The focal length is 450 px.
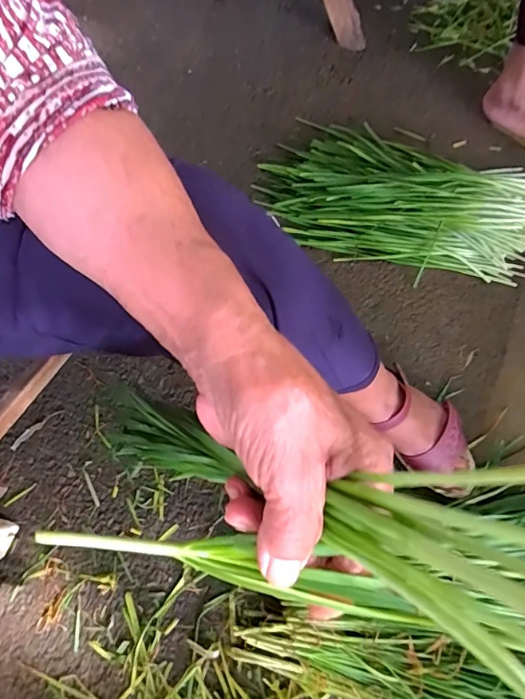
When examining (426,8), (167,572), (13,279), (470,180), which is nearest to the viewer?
(13,279)

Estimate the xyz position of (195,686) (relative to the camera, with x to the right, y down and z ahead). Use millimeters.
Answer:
(-80, 404, 543)

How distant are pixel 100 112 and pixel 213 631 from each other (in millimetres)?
577

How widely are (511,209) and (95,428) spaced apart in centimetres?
71.4

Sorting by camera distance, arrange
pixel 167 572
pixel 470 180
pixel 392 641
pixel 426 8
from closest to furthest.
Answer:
pixel 392 641 → pixel 167 572 → pixel 470 180 → pixel 426 8

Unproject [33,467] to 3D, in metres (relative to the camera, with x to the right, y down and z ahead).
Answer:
(-0.324, 0.167, 0.631)

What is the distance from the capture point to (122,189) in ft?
0.722

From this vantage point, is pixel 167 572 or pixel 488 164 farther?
pixel 488 164

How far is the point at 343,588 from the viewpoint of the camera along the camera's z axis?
0.663 feet

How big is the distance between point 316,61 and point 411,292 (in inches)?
21.11

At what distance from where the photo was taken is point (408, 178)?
2.351 feet

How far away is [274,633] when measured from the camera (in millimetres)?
545

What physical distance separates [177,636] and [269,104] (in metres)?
0.912

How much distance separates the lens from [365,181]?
72.6cm

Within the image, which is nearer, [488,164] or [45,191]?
[45,191]

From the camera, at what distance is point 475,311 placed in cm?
72.3

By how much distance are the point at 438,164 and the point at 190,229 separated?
71.4cm

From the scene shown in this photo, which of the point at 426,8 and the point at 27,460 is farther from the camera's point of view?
the point at 426,8

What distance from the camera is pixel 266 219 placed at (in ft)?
1.054

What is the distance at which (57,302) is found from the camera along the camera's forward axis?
31.8 centimetres

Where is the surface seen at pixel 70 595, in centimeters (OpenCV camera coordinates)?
(-24.5, 31.3, 57.2)

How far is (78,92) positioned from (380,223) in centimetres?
59.8

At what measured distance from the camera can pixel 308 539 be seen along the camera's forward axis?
189 mm
